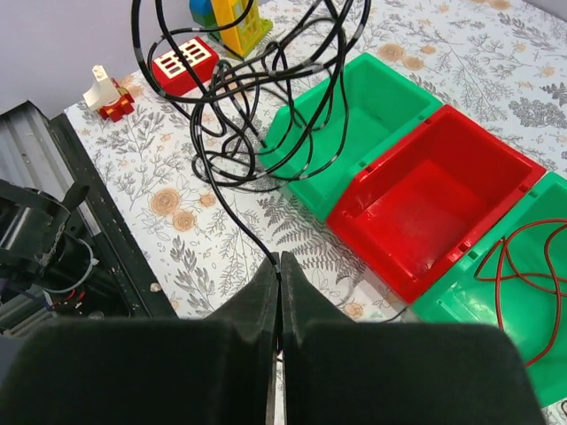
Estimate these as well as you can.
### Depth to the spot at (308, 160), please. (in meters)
0.444 meters

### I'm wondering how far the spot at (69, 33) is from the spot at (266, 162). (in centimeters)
38.6 centimeters

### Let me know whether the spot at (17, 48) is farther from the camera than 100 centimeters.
no

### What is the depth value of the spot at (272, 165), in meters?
0.415 meters

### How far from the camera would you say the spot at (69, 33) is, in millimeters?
523 millimeters

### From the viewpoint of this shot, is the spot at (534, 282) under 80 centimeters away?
yes

